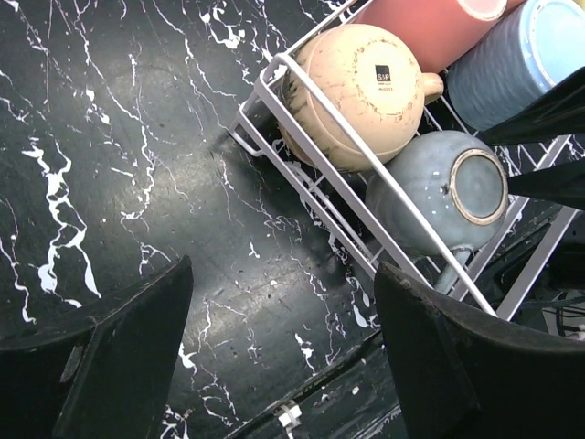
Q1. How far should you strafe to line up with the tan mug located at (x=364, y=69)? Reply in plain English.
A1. I'd say 4.8cm to the right.

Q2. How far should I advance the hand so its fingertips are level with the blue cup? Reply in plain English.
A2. About 20.4cm.

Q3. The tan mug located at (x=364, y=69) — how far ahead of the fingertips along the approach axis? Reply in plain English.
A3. About 13.0cm along the axis.

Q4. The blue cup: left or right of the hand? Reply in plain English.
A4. My answer: right.

